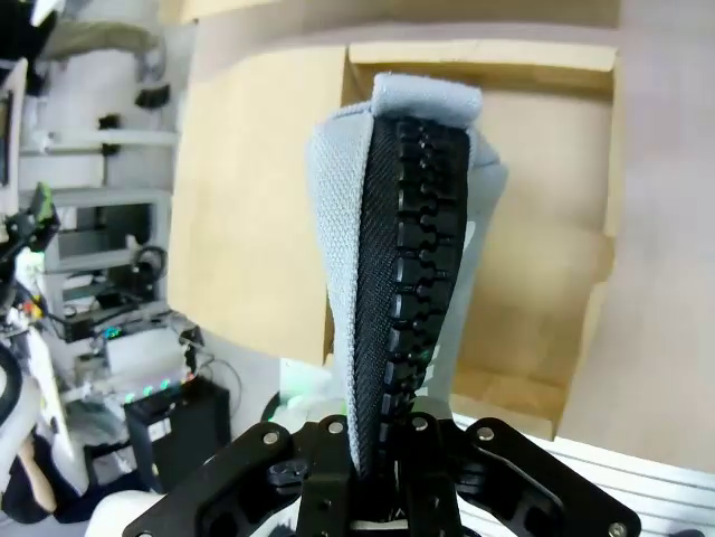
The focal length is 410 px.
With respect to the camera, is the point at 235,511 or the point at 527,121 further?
the point at 527,121

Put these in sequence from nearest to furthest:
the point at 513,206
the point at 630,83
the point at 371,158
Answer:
the point at 371,158, the point at 630,83, the point at 513,206

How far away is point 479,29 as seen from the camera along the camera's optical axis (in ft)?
0.73

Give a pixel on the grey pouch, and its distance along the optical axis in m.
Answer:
(335, 224), 0.083 m

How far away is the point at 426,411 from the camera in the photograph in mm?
108

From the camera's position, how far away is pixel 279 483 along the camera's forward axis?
0.09 metres

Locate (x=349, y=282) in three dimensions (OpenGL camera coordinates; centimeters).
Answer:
(-0.3, -0.1, -8.2)

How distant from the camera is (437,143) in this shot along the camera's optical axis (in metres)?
0.08

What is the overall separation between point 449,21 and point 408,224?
0.23 meters

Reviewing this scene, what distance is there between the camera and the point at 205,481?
0.08m

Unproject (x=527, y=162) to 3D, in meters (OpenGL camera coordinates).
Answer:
(0.100, 0.069, -0.226)

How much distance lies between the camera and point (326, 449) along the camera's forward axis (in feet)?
0.30

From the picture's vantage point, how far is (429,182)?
7.8 centimetres

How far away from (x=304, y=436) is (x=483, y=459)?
0.151ft

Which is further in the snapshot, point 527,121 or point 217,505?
point 527,121

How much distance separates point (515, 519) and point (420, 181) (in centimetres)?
8.6

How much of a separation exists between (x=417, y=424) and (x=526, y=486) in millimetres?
32

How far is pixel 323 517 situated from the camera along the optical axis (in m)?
0.07
